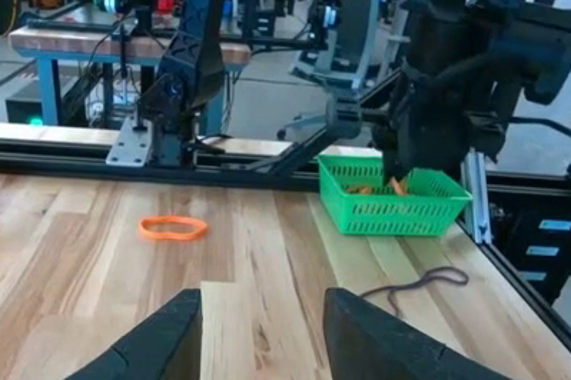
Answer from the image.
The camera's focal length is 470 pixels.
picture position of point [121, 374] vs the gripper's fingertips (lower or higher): Lower.
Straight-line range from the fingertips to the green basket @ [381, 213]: 43.4 cm.
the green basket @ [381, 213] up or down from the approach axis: Down.
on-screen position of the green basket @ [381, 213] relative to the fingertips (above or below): Above.
